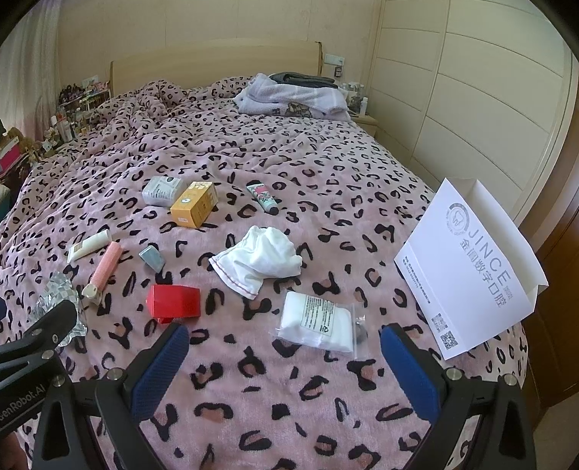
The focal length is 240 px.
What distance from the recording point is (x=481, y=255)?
20.2 cm

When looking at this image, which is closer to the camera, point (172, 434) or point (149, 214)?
point (172, 434)

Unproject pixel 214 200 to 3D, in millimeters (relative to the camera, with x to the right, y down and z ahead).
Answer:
(-140, -66, 421)

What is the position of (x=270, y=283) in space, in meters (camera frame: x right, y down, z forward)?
(-0.027, 0.068, 0.324)

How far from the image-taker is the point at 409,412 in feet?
0.65

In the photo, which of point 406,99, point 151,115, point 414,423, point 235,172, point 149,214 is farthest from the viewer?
point 406,99

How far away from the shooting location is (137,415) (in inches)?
1.83

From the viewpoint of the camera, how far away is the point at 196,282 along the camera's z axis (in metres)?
0.30

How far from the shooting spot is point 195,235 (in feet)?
1.20

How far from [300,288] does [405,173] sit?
533 millimetres

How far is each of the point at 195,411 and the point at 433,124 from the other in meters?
1.54

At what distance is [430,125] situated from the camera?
108.8cm

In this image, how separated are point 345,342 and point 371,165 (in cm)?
53.4

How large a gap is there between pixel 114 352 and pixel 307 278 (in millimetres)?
299

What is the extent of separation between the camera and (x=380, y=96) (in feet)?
4.93

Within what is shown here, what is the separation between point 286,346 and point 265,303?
6.7 cm

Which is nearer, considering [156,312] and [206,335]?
[156,312]

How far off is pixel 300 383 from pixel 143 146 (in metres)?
0.75

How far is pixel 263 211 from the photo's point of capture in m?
0.42

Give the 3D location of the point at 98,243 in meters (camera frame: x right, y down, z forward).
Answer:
(-0.345, 0.006, 0.321)

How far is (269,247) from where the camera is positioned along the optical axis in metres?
0.31

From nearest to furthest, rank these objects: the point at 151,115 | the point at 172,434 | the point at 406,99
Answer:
the point at 172,434 < the point at 151,115 < the point at 406,99

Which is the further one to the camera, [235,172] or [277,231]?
[235,172]
